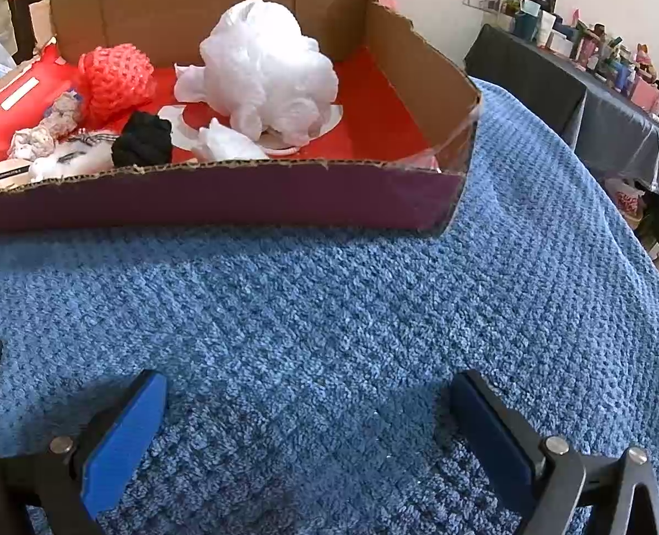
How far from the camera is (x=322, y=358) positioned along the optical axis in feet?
0.365

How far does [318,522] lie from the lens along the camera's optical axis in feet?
0.250

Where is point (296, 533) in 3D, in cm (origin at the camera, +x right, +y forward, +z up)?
(-0.8, 7.3, -7.5)

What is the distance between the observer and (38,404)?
84mm

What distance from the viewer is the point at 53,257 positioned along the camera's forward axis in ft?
0.411

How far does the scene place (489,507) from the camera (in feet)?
0.258

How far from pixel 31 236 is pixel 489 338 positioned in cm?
23.0

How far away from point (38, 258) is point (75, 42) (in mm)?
309

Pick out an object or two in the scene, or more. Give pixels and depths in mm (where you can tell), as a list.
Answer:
- red knitted ball (115, 78): 175 mm
- shallow cardboard box (198, 201): 123 mm
- dark cloth (627, 114)
- blue towel (336, 312): 123 mm
- white mesh puff (266, 68)

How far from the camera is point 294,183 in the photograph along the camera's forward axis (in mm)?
118

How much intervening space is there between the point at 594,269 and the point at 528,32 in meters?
1.189

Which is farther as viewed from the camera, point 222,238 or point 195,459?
point 222,238

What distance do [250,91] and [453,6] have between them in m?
1.265

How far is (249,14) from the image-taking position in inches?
5.57

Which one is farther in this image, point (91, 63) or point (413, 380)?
point (91, 63)

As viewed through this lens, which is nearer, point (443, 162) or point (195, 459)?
point (195, 459)

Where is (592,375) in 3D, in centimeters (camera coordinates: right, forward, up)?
(11.6, 10.8, -4.5)

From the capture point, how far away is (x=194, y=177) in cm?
10.9
